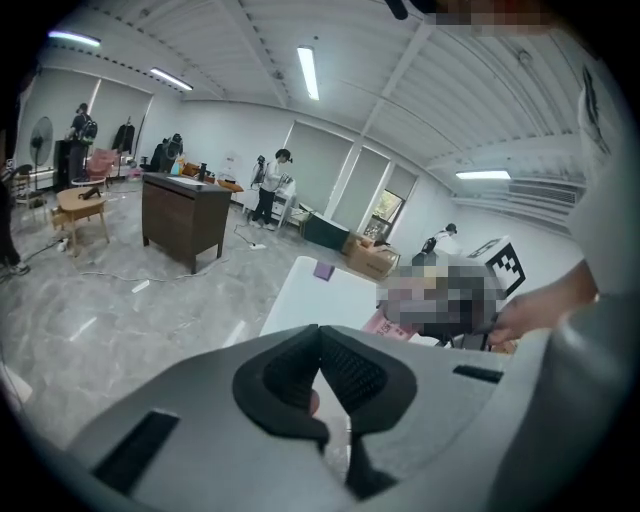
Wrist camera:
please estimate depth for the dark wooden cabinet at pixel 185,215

944 mm

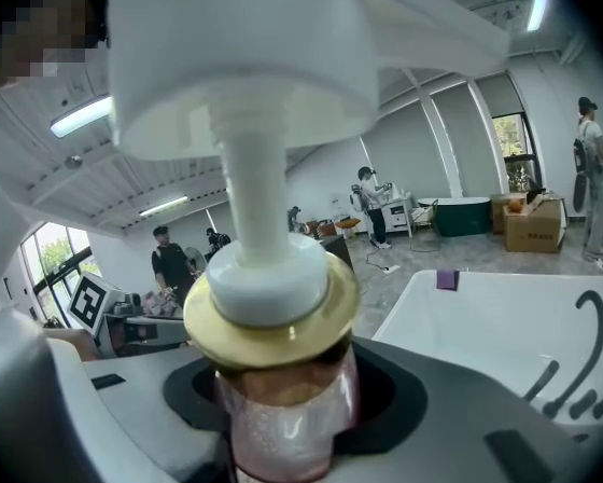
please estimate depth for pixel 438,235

2593 mm

